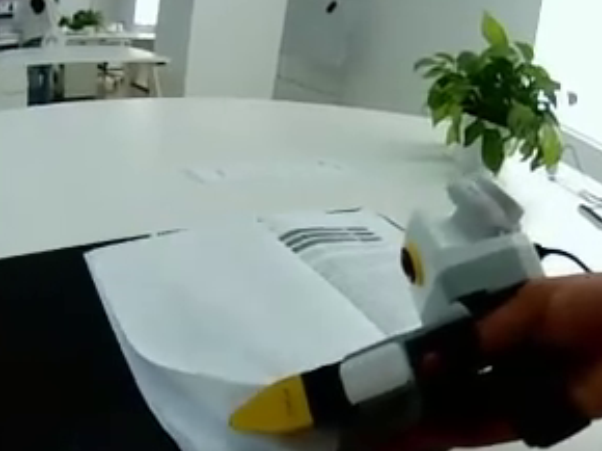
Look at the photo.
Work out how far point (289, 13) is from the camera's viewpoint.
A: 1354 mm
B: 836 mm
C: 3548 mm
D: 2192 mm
C
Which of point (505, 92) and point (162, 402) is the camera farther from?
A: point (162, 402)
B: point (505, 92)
B
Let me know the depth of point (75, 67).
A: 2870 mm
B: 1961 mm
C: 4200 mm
C
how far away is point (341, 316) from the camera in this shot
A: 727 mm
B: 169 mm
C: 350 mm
C
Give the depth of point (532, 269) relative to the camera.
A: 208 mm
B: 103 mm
A
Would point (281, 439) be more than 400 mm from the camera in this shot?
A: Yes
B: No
B
